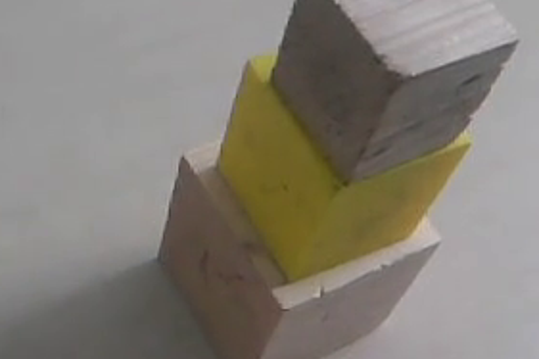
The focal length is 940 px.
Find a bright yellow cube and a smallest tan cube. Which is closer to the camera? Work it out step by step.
Bright yellow cube: pixel (315, 219), depth ≈ 32.6 cm
Smallest tan cube: pixel (269, 325), depth ≈ 36.9 cm
Compare the depths: 32.6 < 36.9
Answer: bright yellow cube
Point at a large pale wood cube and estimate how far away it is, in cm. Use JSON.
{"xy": [398, 47], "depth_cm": 27.4}
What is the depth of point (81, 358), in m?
0.413
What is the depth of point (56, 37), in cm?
49.8
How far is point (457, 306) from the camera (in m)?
0.470
